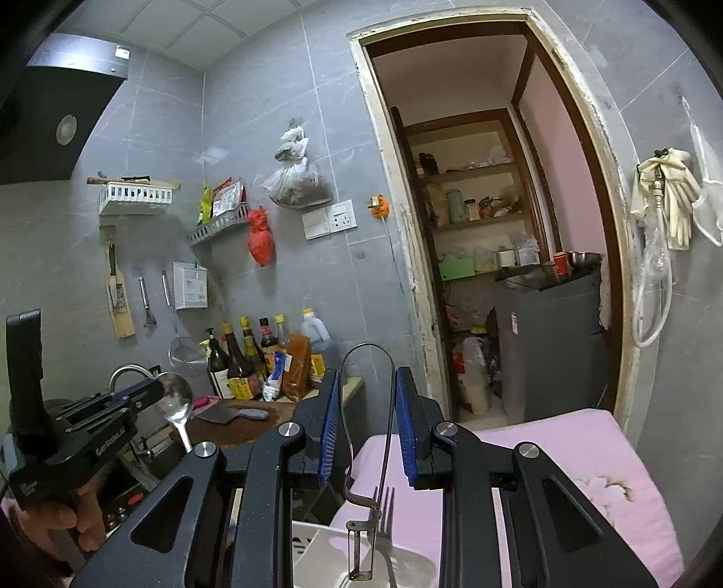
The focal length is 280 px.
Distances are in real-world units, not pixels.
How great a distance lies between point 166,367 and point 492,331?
172.1cm

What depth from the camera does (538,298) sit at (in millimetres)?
980

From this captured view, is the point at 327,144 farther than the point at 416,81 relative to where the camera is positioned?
No

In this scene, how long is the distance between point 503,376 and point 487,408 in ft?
1.042

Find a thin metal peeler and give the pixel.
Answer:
(362, 500)

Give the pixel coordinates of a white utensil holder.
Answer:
(326,547)

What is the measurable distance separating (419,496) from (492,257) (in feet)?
5.981

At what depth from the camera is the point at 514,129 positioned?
4.936 ft

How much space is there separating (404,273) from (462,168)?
4.978 ft

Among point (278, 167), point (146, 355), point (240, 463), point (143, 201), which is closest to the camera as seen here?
point (240, 463)

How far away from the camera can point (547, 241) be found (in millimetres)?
1585

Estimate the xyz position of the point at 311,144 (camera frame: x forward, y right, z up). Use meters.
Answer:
(0.786, -0.168, 0.524)

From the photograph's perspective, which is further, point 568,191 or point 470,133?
point 470,133

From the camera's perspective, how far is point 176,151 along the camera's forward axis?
2.654ft

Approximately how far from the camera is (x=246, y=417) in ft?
2.097

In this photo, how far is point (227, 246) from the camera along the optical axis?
0.961 m

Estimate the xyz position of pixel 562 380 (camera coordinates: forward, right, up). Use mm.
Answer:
(994, 906, -339)

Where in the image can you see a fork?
[384,516]

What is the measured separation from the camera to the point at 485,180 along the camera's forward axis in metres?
1.817

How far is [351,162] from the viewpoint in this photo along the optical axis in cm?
76.3
